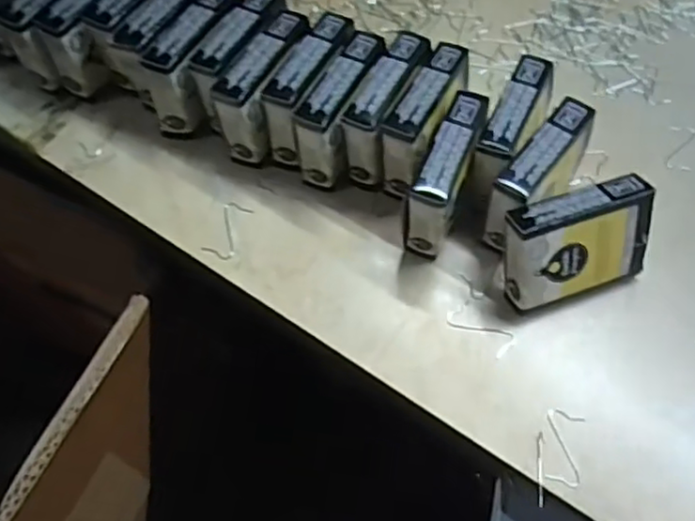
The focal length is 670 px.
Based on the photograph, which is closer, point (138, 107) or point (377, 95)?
point (377, 95)

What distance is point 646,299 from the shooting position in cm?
34.6

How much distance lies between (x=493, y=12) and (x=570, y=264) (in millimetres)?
221

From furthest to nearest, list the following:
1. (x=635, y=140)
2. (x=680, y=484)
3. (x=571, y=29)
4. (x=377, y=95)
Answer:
(x=571, y=29)
(x=635, y=140)
(x=377, y=95)
(x=680, y=484)

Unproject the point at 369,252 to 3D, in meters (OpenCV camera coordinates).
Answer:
(0.013, -0.004, 0.367)

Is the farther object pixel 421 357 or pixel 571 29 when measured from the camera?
pixel 571 29

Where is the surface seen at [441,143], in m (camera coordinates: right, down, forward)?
(0.047, -0.059, 0.330)

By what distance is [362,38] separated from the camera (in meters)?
0.37

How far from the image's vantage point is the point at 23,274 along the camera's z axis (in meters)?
0.61

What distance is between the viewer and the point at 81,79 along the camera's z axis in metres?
0.41

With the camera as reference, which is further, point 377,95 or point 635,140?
point 635,140

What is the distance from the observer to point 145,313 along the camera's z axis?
407mm

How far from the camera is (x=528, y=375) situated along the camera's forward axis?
1.078ft

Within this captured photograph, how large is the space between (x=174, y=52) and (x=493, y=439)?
0.26 metres

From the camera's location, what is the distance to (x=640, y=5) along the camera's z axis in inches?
17.95

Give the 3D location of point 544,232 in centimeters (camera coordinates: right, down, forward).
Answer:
(9.2, -1.3, 30.6)

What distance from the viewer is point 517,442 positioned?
311 mm

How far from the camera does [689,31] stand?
1.451 feet

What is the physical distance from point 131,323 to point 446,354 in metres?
0.19

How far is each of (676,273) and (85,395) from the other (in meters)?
0.33

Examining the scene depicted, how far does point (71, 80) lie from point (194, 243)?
134mm

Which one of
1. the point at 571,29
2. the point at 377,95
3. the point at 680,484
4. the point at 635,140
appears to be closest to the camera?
the point at 680,484

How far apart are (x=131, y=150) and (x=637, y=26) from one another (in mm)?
345
